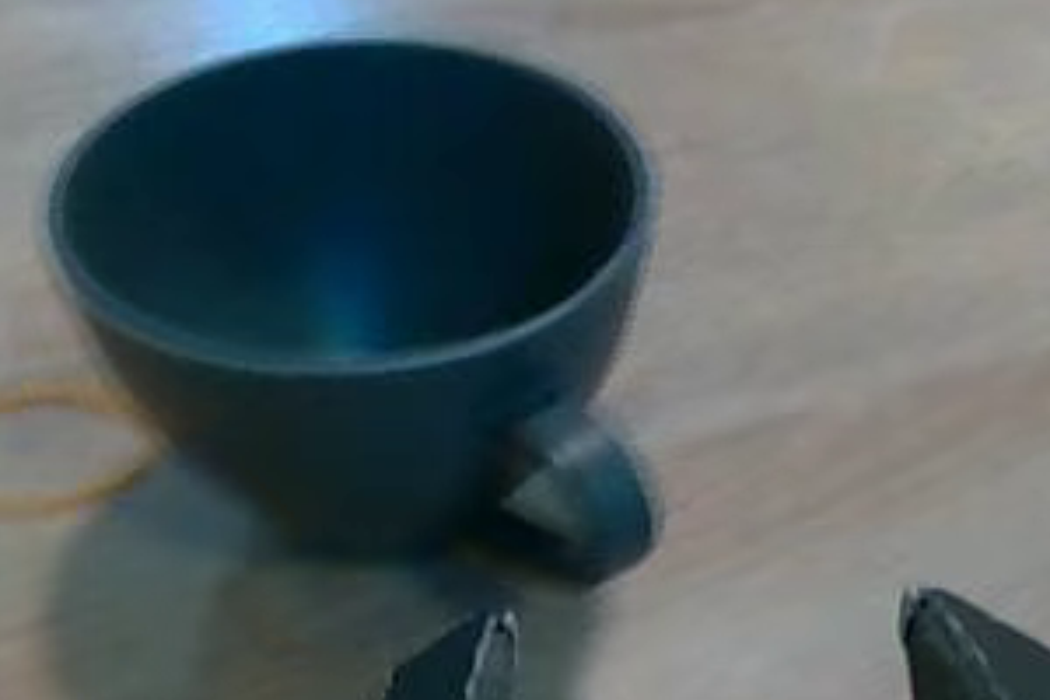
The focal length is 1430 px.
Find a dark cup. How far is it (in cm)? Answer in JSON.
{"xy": [351, 278], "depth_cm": 27.0}
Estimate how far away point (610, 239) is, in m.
0.237
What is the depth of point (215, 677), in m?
0.232
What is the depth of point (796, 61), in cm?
38.8
